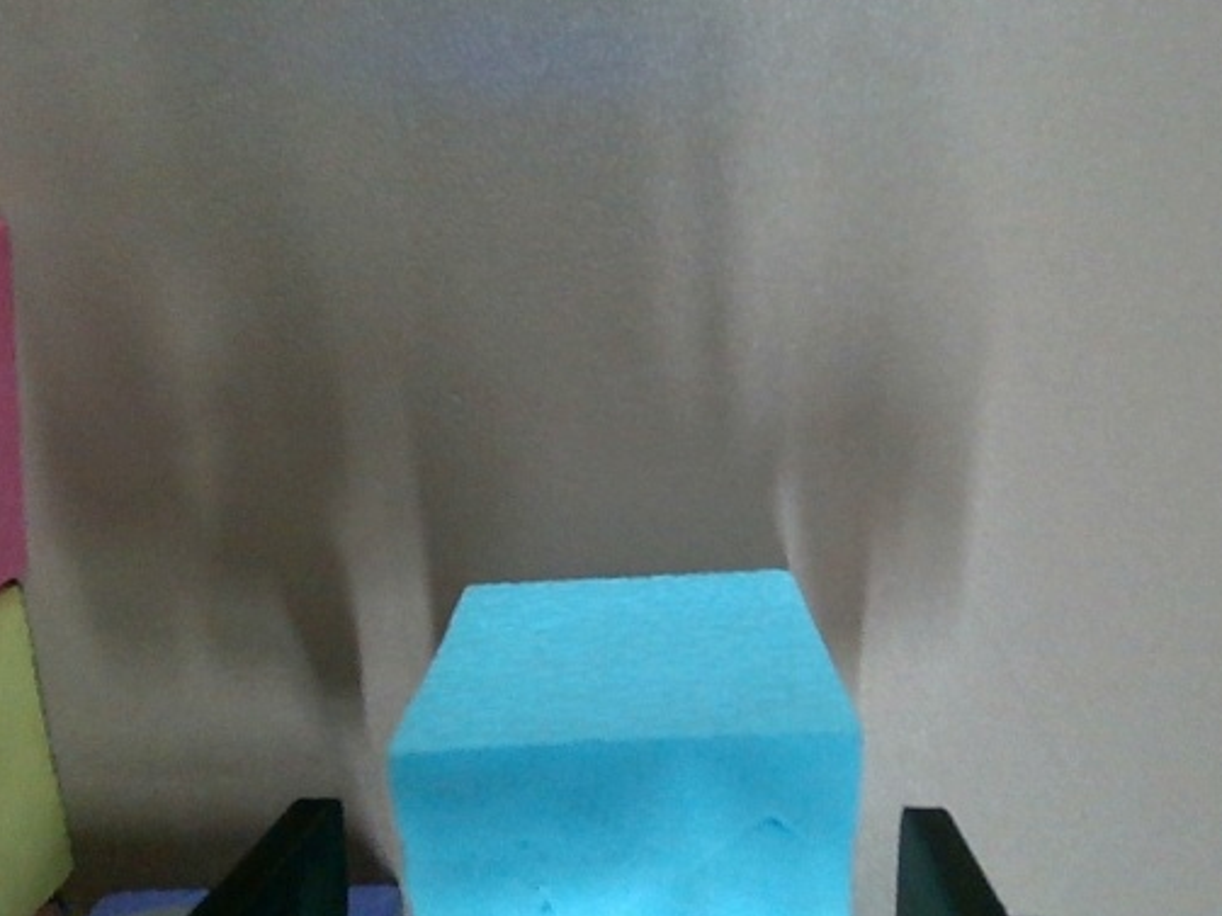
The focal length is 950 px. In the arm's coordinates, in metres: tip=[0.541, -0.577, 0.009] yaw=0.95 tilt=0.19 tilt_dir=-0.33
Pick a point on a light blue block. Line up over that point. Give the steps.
Light blue block: pixel (628, 807)
Where the gripper would land: (624, 854)
Gap right in the picture: about 0.002 m
Gap up in the picture: about 0.037 m
Picture right, in the arm's axes = (cos(yaw), sin(yaw)) = (cos(0.95), sin(0.95)) = (0.582, 0.813)
Picture up, in the arm's axes = (-sin(yaw), cos(yaw)) = (-0.813, 0.582)
Move = gap right * picture right + gap up * picture up = 0.002 * (0.582, 0.813) + 0.037 * (-0.813, 0.582) = (-0.029, 0.023) m
Goal = tip + move = (0.541, -0.577) + (-0.029, 0.023) = (0.512, -0.554) m
Distance to move = sqrt((-0.029)^2 + 0.023^2) = 0.037 m
Lined up to begin with (within 0.02 m)? 0.037 >= 0.02, so no
